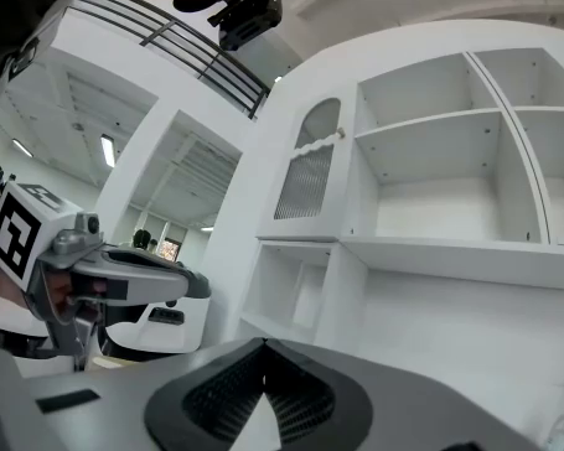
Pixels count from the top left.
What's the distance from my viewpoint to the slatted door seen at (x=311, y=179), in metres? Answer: roughly 0.556 metres
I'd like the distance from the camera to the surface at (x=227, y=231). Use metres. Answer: roughly 1.457 metres
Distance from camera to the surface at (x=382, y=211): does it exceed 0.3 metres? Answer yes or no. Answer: yes
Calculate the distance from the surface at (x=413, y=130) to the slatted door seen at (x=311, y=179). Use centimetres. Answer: roughly 30.8 centimetres
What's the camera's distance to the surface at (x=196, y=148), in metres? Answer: roughly 2.272 metres
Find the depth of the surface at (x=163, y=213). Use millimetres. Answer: roughly 5412 millimetres
